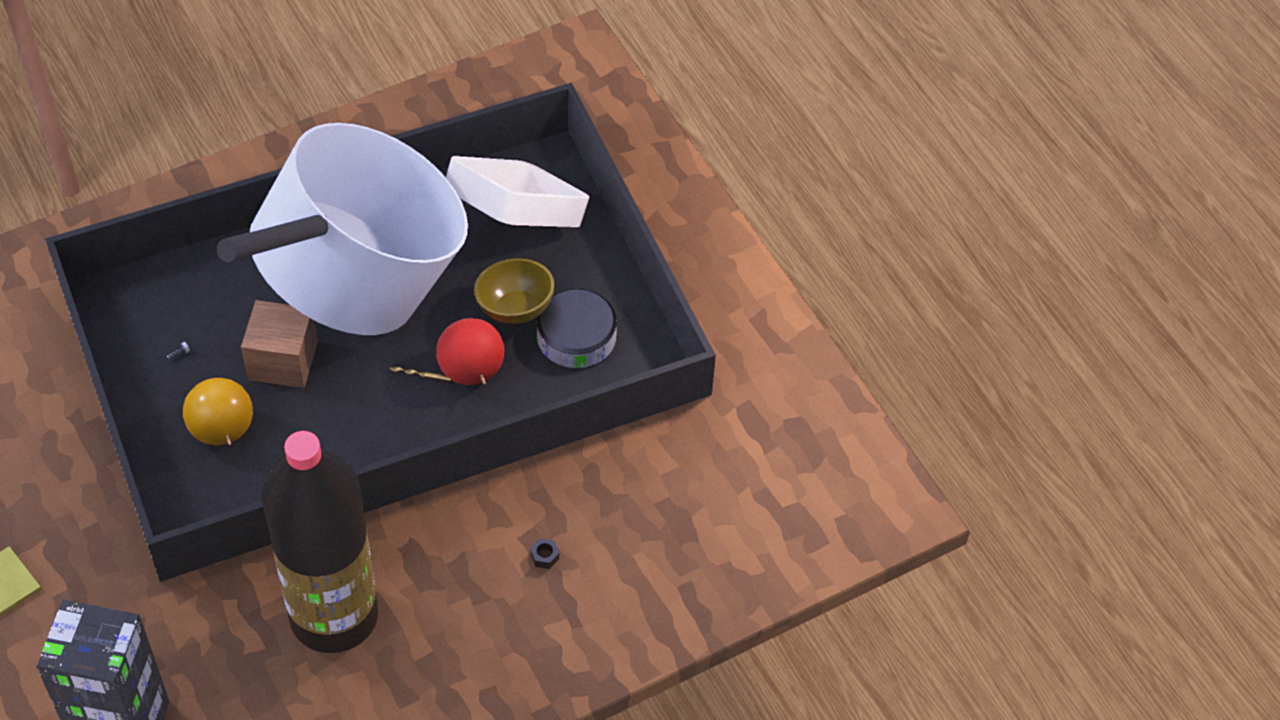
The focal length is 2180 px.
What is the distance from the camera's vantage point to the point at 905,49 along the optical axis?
11.359 feet

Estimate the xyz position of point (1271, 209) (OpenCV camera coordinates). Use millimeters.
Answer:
(956, -228, 3299)

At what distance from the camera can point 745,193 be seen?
10.789ft

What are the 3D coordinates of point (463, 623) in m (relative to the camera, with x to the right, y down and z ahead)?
(-0.174, 0.260, 2.147)

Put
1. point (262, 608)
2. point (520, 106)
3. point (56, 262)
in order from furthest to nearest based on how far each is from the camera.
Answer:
point (520, 106)
point (56, 262)
point (262, 608)

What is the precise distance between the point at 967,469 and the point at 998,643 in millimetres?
269

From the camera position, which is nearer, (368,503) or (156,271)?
(368,503)

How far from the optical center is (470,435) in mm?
2182

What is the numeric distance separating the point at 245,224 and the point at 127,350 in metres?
0.199

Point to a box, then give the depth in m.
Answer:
[101,666], 1.912 m

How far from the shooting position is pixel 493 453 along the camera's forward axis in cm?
222.3

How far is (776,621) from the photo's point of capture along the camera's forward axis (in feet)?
7.079

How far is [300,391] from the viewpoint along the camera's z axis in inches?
90.22

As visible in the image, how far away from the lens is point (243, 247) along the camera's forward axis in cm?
203.5

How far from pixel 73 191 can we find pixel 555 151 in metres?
1.063

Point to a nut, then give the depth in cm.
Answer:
(544, 546), 219.1 cm

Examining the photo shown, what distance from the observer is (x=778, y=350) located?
7.683ft

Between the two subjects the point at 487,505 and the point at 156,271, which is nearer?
the point at 487,505

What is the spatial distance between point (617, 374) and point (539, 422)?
138 millimetres
